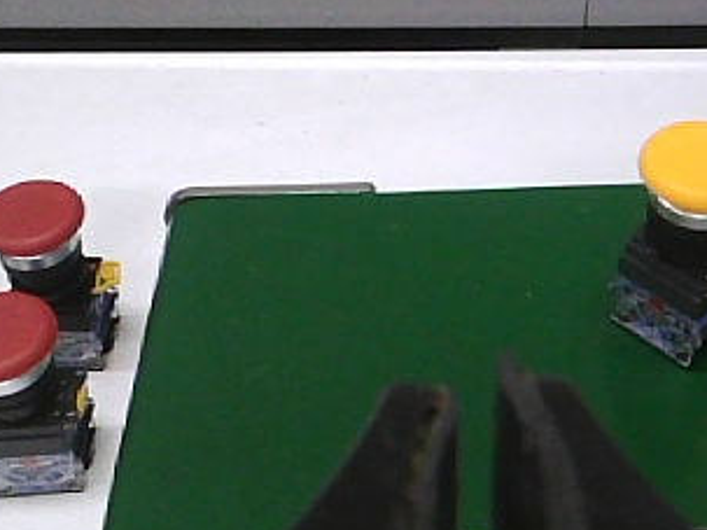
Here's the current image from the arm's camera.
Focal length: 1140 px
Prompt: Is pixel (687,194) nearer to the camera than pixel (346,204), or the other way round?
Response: Pixel (687,194)

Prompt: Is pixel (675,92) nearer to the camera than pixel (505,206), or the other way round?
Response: Pixel (505,206)

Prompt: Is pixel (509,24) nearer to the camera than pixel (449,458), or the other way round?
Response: Pixel (449,458)

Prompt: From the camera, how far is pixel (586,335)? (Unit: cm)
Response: ~38.4 centimeters

